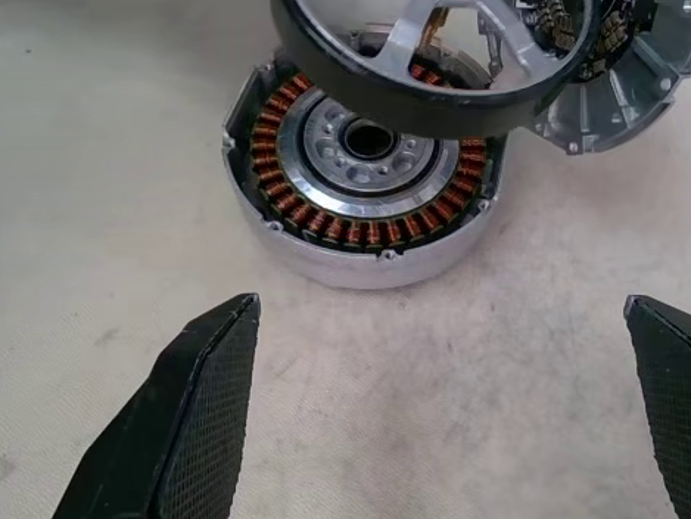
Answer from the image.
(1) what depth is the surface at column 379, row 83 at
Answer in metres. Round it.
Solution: 0.12 m
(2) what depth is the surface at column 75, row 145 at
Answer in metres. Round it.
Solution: 0.21 m
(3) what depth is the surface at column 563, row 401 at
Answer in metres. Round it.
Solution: 0.17 m
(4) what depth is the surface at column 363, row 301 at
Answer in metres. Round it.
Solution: 0.19 m
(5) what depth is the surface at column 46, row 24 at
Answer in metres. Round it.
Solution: 0.24 m
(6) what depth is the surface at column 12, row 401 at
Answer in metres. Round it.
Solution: 0.18 m
